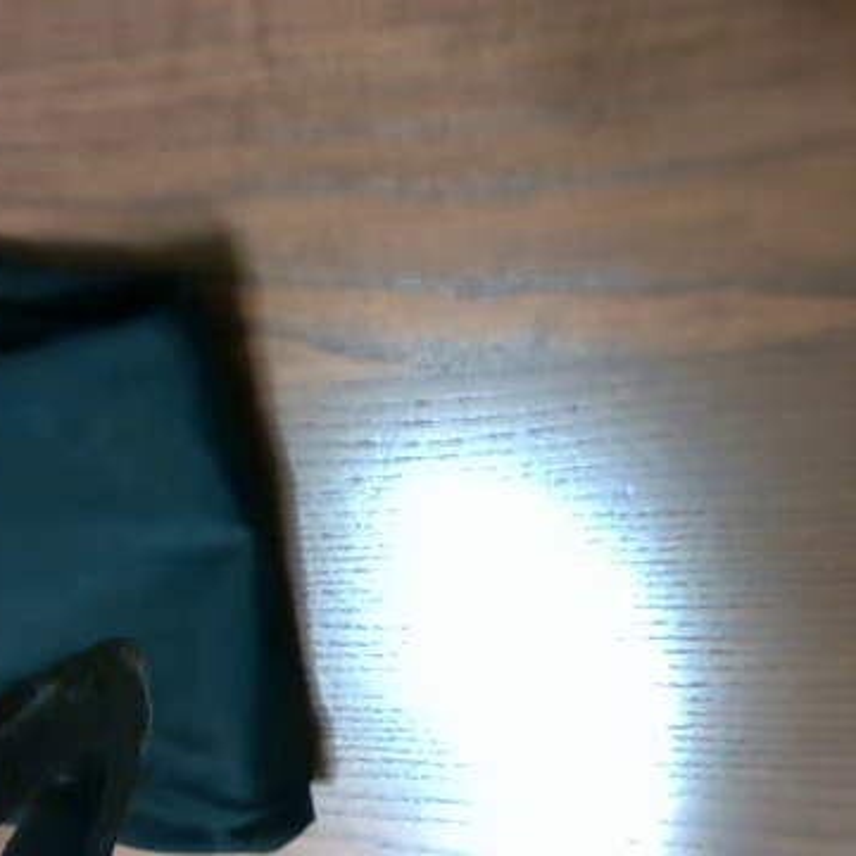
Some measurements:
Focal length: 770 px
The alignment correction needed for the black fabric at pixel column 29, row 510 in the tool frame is 6.2 inches left and 2.1 inches down.
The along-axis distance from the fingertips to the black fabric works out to 5.3 inches.
